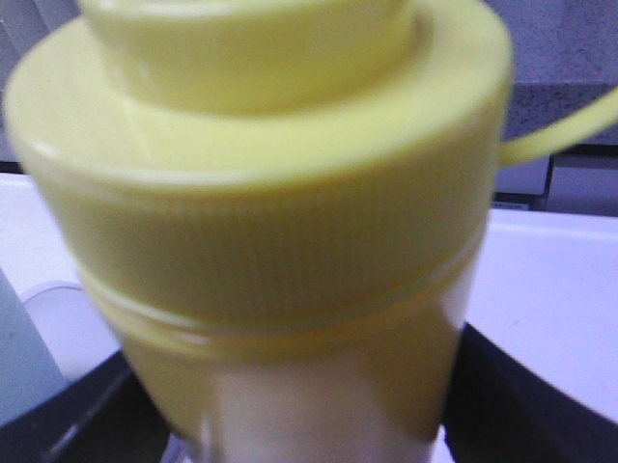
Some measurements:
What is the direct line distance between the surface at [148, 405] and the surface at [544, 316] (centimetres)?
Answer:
approx. 24.6 centimeters
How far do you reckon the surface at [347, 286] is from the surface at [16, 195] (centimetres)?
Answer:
approx. 52.4 centimeters
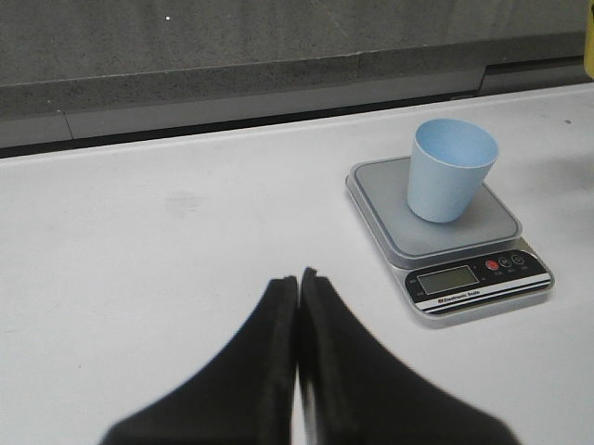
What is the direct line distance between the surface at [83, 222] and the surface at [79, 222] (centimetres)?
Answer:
approx. 0.4 centimeters
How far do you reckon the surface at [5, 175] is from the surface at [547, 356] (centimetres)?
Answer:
approx. 60.3 centimeters
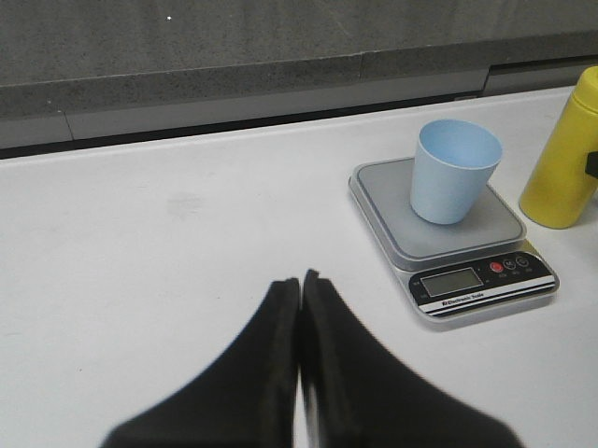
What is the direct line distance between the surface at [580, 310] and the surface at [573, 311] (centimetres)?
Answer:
approx. 0.8 centimeters
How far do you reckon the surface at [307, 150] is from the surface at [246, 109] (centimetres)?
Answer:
approx. 10.4 centimeters
